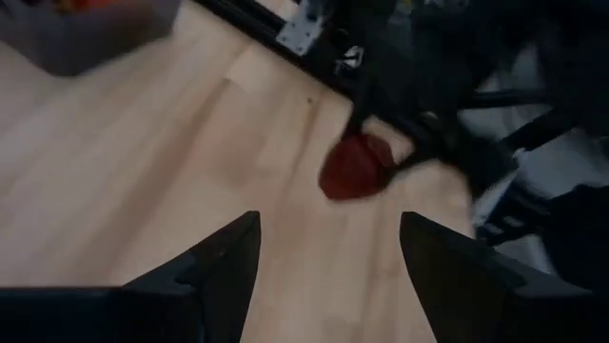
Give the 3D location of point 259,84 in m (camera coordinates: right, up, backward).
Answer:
(-0.070, 0.133, -0.454)

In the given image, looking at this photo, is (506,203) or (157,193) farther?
(506,203)

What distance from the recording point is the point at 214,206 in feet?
1.072

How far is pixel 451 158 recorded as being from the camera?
1.988 feet

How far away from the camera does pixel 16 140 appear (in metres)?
0.269

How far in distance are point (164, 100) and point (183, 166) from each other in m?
0.091

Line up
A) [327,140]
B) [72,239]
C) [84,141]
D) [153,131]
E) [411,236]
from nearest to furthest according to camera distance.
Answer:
1. [411,236]
2. [72,239]
3. [84,141]
4. [153,131]
5. [327,140]

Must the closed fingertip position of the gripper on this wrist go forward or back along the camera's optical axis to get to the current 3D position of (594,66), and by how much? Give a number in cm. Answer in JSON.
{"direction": "forward", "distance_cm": 4.8}

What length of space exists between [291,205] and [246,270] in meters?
0.287

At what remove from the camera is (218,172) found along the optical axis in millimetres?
349

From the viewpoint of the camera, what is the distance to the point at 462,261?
2.79 inches

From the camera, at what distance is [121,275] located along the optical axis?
0.256 metres

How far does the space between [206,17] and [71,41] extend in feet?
0.743

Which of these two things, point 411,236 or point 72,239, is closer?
point 411,236

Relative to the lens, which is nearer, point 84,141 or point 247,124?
point 84,141

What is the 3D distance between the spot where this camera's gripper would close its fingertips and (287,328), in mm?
231

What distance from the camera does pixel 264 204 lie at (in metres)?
0.357

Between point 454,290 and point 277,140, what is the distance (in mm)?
357

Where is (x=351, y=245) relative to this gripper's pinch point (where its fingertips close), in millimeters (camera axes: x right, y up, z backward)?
(46, -70, -277)

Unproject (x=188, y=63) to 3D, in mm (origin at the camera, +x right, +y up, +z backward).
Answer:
(-157, 148, -409)

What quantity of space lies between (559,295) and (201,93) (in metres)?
0.406

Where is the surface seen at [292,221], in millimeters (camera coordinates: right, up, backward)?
(-17, -55, -363)

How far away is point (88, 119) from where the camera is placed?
309mm

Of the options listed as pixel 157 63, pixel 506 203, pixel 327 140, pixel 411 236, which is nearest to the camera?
pixel 411 236

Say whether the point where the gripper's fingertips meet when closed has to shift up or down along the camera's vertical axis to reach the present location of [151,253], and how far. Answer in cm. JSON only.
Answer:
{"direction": "down", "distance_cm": 5.2}

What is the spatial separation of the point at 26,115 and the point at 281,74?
31.8cm

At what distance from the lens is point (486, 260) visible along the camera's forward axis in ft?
0.230
